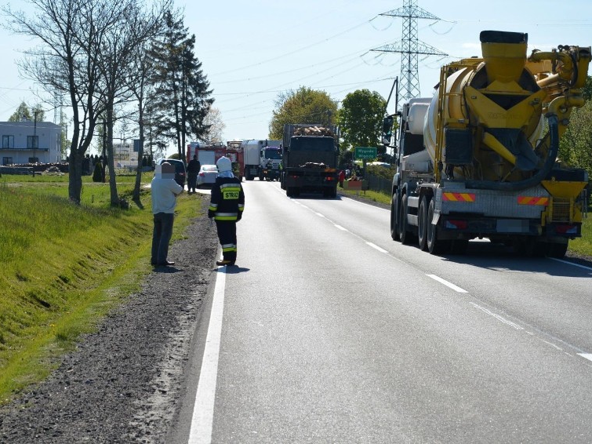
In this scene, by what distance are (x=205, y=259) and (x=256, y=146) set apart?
6094cm

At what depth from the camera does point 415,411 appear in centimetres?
648

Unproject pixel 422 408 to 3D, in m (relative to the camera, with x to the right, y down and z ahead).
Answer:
(0.90, 1.32, 6.56)

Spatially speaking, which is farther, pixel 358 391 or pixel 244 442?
pixel 358 391

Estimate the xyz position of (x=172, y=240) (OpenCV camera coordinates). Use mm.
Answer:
(-3006, 447, 22317)

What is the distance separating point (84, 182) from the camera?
7550 cm

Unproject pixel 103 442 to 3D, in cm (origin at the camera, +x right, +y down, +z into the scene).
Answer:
(-122, 139, 581)

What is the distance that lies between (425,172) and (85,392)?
15.3 meters

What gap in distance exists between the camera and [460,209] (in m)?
17.8

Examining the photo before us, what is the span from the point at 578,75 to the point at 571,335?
8.93m

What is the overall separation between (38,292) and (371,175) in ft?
191

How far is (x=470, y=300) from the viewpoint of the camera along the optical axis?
1196 cm

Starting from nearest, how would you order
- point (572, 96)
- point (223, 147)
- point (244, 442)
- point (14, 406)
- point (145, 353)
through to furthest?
point (244, 442) → point (14, 406) → point (145, 353) → point (572, 96) → point (223, 147)

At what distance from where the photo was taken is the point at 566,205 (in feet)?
57.6

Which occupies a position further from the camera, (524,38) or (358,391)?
(524,38)

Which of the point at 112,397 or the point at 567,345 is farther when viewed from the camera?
the point at 567,345

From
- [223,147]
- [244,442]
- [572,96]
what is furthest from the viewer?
[223,147]

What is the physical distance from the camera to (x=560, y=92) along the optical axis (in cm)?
1769

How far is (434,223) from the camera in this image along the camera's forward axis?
1843 centimetres

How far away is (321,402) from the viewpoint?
22.1 ft

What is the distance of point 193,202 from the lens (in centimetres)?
4396

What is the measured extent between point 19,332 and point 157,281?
3803 mm

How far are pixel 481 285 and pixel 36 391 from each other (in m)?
7.91
